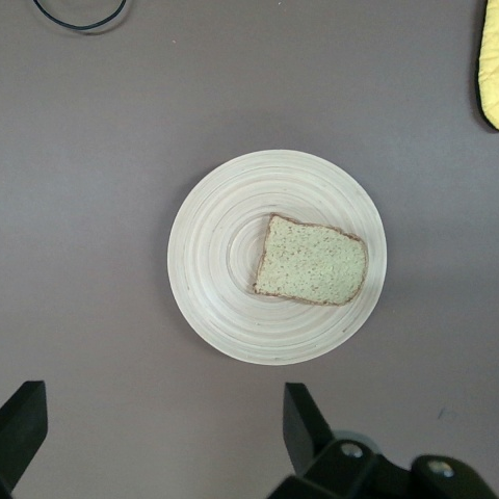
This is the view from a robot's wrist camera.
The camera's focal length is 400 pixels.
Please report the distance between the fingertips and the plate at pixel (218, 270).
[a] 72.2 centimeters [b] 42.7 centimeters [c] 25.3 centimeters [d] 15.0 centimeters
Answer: [b] 42.7 centimeters
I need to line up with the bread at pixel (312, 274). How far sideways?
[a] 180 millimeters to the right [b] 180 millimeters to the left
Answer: [a] 180 millimeters to the right
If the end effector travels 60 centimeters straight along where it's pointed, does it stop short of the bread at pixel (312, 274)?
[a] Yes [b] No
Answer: [b] No
